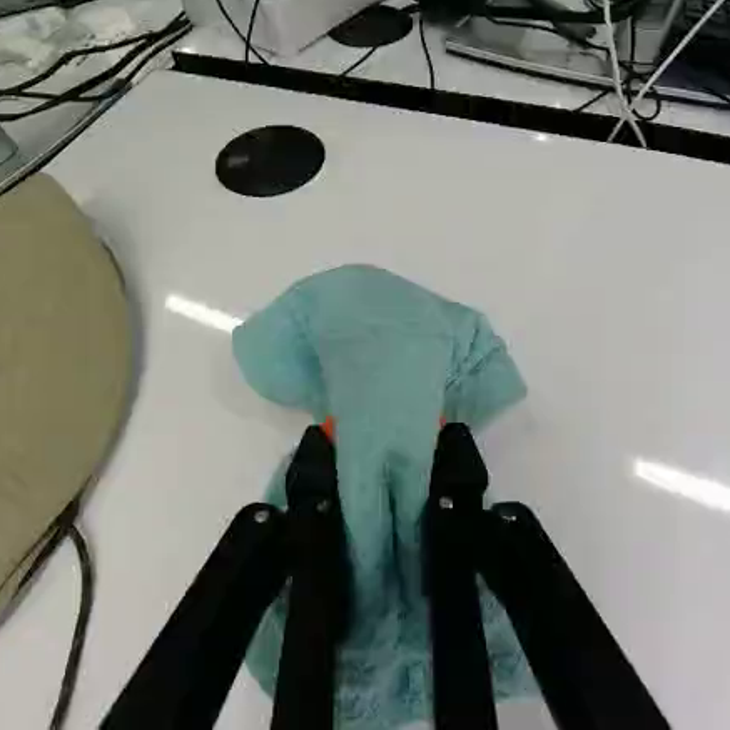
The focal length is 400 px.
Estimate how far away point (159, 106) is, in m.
0.361
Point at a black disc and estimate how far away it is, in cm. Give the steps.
Pixel: (269, 159)
Endpoints: (216, 162), (323, 162)
Span in the image = 323 − 216 = 107 px
Actual span ≈ 8.6 cm
Depth = focal length × actual span / span in the image = 400 × 8.6 / 107 = 32.1 cm
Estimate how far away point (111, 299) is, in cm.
22.9
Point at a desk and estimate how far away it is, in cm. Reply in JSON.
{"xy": [633, 331], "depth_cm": 22.7}
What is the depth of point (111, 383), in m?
0.212
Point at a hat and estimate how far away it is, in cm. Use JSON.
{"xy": [0, 431], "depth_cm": 19.1}
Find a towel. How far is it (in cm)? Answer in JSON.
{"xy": [391, 348], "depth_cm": 15.0}
